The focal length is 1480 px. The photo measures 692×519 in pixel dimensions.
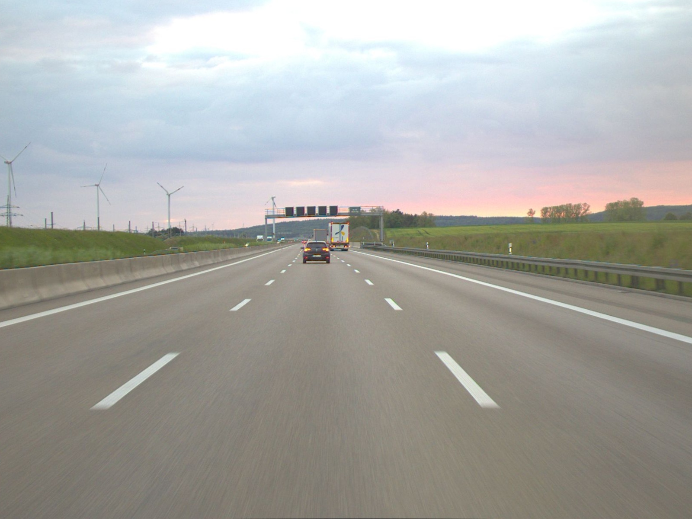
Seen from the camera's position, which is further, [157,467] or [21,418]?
[21,418]

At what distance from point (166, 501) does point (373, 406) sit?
16.4ft

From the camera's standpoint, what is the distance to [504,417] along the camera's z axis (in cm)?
1264

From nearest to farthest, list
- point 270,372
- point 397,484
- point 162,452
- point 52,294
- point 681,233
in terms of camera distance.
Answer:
point 397,484 → point 162,452 → point 270,372 → point 52,294 → point 681,233

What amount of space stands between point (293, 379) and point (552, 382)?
2.76m

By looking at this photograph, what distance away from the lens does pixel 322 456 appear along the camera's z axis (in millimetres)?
10341

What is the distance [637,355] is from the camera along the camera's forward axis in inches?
754

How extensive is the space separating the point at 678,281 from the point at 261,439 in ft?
109

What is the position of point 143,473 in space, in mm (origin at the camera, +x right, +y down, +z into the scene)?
(-1311, 1379, 9609)

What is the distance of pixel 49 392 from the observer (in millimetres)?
14333

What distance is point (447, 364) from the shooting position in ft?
58.5

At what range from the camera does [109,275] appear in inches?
1744

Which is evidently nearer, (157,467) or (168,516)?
(168,516)

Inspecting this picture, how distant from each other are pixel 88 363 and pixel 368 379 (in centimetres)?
376

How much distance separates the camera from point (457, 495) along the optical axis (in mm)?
8911

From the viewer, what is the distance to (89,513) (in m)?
8.18

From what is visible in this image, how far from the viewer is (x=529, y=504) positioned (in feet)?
27.8

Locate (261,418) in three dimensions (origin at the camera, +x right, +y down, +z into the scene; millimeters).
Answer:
(-706, 1328, 12459)

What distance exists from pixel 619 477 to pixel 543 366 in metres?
8.21

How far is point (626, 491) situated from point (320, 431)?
330cm

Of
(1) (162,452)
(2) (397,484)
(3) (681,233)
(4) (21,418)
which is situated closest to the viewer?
(2) (397,484)

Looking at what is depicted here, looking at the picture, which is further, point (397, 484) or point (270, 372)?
point (270, 372)

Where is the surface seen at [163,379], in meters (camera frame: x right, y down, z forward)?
(-1.95, 1.27, 15.90)
